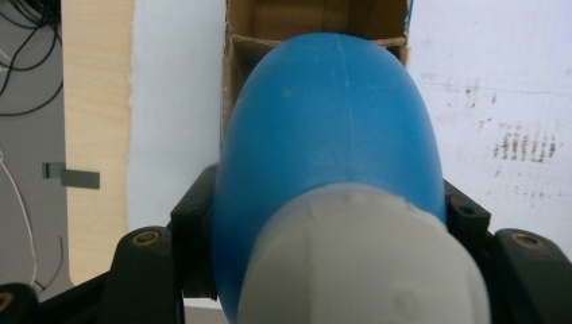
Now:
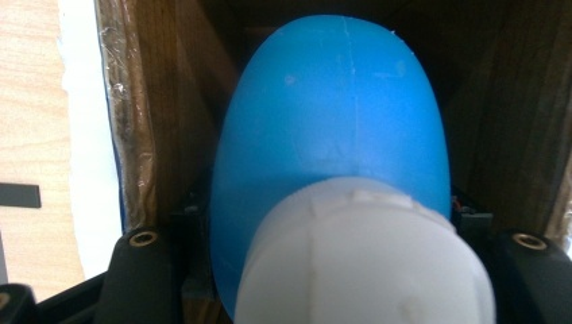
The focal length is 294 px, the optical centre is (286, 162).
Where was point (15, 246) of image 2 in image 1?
[77, 217]
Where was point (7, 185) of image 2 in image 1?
[76, 172]
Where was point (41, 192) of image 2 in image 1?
[100, 177]
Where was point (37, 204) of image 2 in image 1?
[96, 186]
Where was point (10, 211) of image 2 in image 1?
[76, 191]
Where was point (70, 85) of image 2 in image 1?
[133, 103]
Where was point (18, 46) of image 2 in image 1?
[96, 75]
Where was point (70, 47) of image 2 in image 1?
[135, 78]
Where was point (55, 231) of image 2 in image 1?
[108, 207]
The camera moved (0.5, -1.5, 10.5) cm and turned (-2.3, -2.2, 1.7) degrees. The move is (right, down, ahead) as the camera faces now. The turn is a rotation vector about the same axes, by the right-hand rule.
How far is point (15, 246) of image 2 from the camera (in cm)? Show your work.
Match in image 1: (77, 217)
Lens distortion: small
Without the rotation = (77, 217) rotated by (2.3, 2.2, -1.7) degrees = (96, 209)
Parallax in x = 96 − 15 = 81 px
Pixels from centre = 96 − 286 = -190 px
Depth = (focal length × move right − pixels from centre × move ahead) ÷ parallax = (294 × 0.5 − (-190) × 10.5) ÷ 81 = (147 − (-1995)) ÷ 81 = 2142 ÷ 81 = 26.4 cm
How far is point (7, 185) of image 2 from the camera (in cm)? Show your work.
Match in image 1: (76, 172)
Lens distortion: small
Without the rotation = (76, 172) rotated by (2.3, 2.2, -1.7) degrees = (93, 166)
Parallax in x = 93 − 7 = 86 px
Pixels from centre = 93 − 286 = -193 px
Depth = (focal length × move right − pixels from centre × move ahead) ÷ parallax = (294 × 0.5 − (-193) × 10.5) ÷ 86 = (147 − (-2026.5)) ÷ 86 = 2173.5 ÷ 86 = 25.3 cm
